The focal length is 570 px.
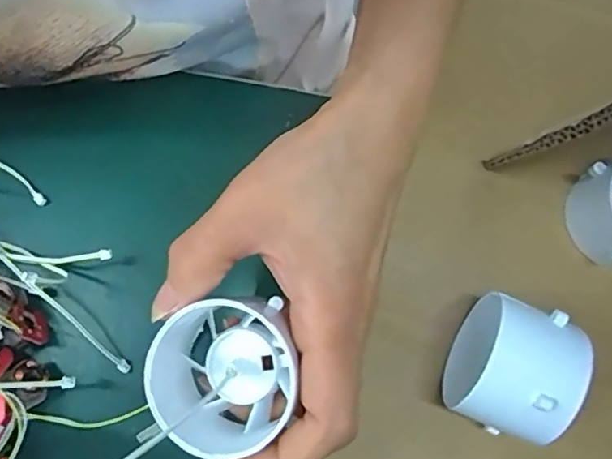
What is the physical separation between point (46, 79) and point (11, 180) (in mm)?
63

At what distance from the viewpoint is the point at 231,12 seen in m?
0.222

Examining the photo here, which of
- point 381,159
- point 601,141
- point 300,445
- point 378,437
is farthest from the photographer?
point 601,141

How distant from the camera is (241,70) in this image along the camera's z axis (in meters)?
0.294

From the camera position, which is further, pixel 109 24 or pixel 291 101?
pixel 291 101

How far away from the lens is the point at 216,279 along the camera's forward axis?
182 millimetres

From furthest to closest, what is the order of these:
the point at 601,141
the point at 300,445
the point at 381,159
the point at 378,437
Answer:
the point at 601,141 > the point at 378,437 > the point at 381,159 > the point at 300,445

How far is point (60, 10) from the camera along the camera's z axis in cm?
19.5

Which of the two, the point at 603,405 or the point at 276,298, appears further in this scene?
the point at 603,405

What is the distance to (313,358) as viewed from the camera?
172 mm

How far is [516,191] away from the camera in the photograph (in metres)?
0.265

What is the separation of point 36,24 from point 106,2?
0.027m

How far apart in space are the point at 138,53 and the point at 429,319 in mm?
169

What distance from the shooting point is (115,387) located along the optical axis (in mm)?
256

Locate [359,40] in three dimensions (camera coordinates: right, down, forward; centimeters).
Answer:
(2.1, -7.4, 22.7)

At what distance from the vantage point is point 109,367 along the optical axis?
25.7cm

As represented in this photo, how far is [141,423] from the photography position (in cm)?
25.2

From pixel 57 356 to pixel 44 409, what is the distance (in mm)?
23

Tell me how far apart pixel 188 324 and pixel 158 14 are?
4.51 inches

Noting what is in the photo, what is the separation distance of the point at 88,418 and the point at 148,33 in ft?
0.550

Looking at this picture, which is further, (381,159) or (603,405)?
(603,405)

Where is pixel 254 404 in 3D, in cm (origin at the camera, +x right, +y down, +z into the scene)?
(-1.9, 6.3, 20.4)

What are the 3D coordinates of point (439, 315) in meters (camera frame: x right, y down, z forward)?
(0.060, 0.039, 0.260)
